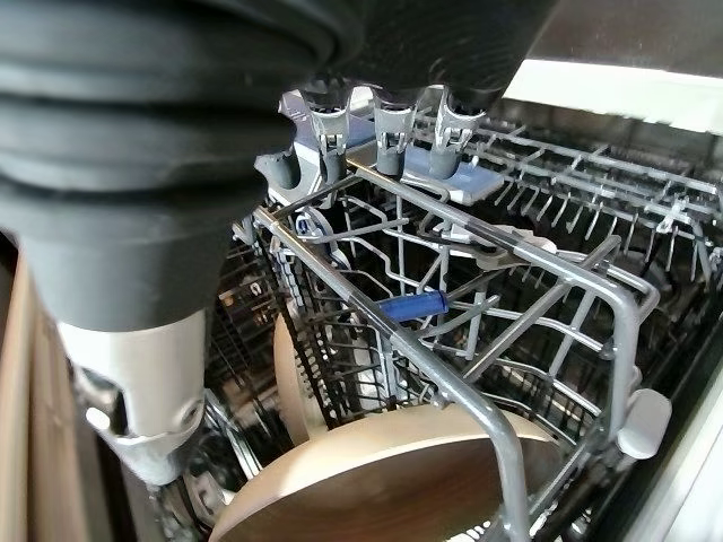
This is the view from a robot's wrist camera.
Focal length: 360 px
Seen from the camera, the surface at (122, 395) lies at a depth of 3.3 inches.
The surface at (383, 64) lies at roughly 3.3 inches from the camera.
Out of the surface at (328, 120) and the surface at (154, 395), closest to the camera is the surface at (154, 395).
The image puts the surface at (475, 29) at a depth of 3.1 inches.
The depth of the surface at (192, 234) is 2.4 inches.
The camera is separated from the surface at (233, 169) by 2.4 inches.
